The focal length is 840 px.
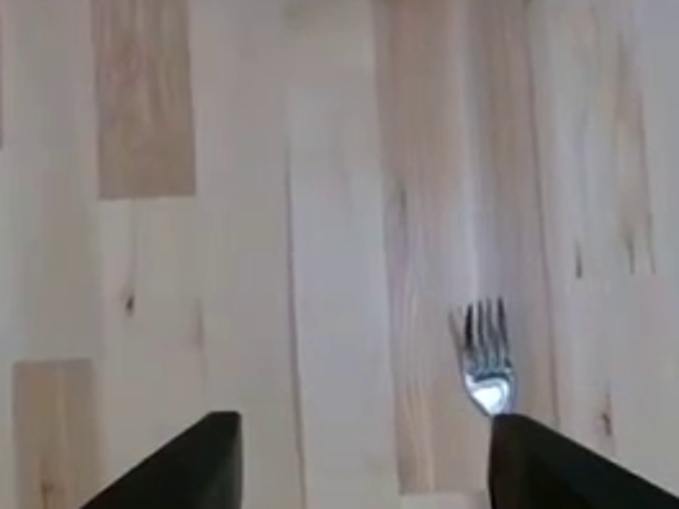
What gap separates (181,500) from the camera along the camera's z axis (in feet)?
0.249

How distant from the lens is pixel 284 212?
0.399 metres

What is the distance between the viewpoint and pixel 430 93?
1.356 ft

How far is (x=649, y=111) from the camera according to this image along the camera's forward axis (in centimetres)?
42.4

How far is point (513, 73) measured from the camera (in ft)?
1.375

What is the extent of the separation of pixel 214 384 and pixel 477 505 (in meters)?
0.137

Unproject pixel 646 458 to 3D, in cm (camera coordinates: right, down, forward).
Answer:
(14.8, 9.9, 40.5)

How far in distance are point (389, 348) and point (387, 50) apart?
0.474 feet

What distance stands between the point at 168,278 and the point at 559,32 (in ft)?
0.742

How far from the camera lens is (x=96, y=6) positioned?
1.315 feet

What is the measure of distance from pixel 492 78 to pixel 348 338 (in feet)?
0.476

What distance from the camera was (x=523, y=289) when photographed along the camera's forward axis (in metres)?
0.407

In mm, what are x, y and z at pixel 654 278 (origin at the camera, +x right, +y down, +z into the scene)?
(153, 12, 415)

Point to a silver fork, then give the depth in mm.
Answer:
(487, 356), 402 mm

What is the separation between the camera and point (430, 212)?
0.407 meters
